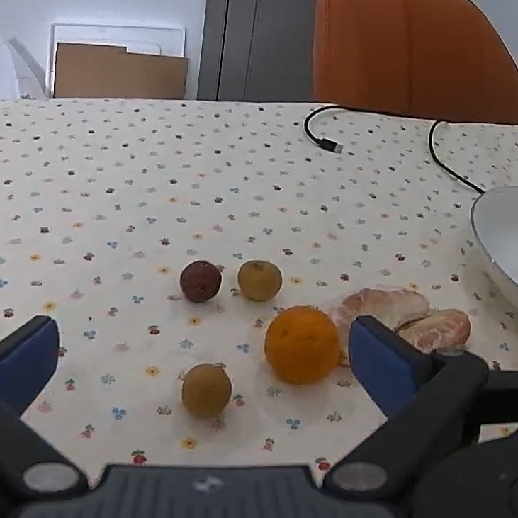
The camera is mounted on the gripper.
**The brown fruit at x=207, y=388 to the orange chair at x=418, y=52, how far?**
Close to 0.73 m.

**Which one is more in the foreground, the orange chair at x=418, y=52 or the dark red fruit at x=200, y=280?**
The dark red fruit sits closer.

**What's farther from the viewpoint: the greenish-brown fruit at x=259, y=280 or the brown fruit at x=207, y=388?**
The greenish-brown fruit, it's more distant.

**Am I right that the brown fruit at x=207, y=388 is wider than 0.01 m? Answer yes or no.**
yes

